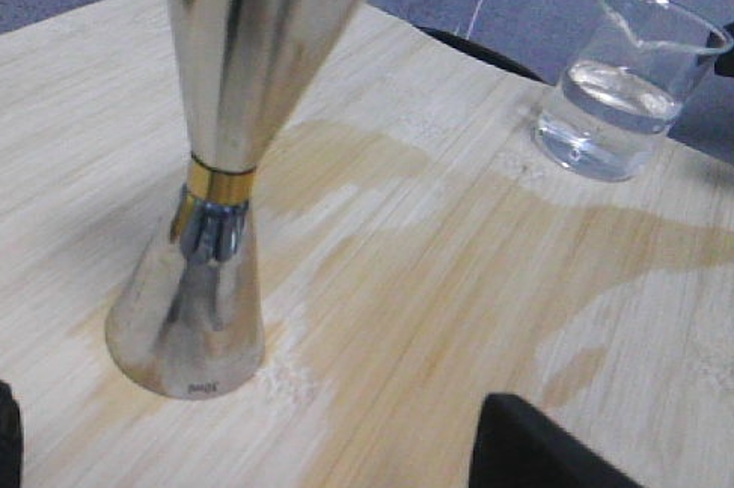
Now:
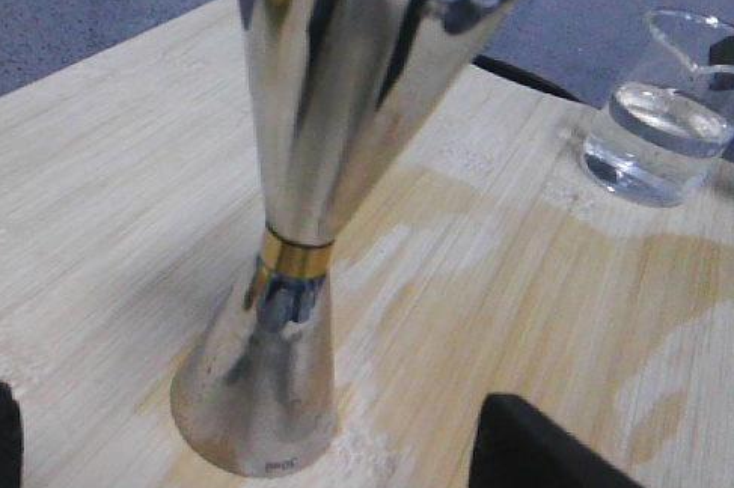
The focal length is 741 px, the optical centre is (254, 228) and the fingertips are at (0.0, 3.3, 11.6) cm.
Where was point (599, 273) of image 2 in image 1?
[538, 237]
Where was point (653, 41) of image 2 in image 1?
[605, 20]
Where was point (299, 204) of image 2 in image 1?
[219, 131]
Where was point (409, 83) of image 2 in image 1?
[312, 12]
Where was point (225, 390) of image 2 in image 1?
[151, 314]
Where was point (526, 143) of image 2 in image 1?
[483, 117]
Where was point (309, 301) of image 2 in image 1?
[233, 229]
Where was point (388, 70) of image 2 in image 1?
out of view
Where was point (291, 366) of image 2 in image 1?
[214, 291]
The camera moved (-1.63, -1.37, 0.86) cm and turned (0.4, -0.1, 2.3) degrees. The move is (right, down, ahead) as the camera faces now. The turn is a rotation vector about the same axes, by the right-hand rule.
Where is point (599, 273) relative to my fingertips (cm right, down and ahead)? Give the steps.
In image 1: (538, 237)
Lens distortion: small
With the camera's turn undone = (538, 237) rotated by (-0.4, 0.1, -2.3) degrees = (540, 231)
Disparity in x = 540 - 599 = -59 px
Pixels from centre = 540 - 254 = 286 px
Depth = (focal length * move right - pixels from centre * move ahead) / disparity = (741 * (-1.63) - 286 * 0.86) / (-59) = (-1207.83 - 245.96) / (-59) = -1453.79 / (-59) = 24.6 cm
Right of the camera = (x - centre x) * depth / focal length = (599 - 254) * 24.6 / 741 = 11.5 cm
Down from the camera = (y - centre y) * depth / focal length = (273 - 228) * 24.6 / 741 = 1.5 cm
From the fingertips = (right, down, depth) - fingertips = (11.5, 1.5, 24.6) - (0.0, 3.3, 11.6) = (11.5, -1.8, 13.0) cm
Between the fingers? no
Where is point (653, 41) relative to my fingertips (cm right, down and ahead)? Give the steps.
In image 1: (605, 20)
Lens distortion: small
With the camera's turn undone = (605, 20) rotated by (-0.4, 0.1, -2.3) degrees = (597, 11)
Disparity in x = 597 - 653 = -56 px
Pixels from centre = 597 - 254 = 343 px
Depth = (focal length * move right - pixels from centre * move ahead) / disparity = (741 * (-1.63) - 343 * 0.86) / (-56) = (-1207.83 - 294.98) / (-56) = -1502.81 / (-56) = 26.8 cm
Right of the camera = (x - centre x) * depth / focal length = (653 - 254) * 26.8 / 741 = 14.4 cm
Down from the camera = (y - centre y) * depth / focal length = (41 - 228) * 26.8 / 741 = -6.8 cm
From the fingertips = (right, down, depth) - fingertips = (14.4, -6.8, 26.8) - (0.0, 3.3, 11.6) = (14.4, -10.1, 15.2) cm
Between the fingers? no
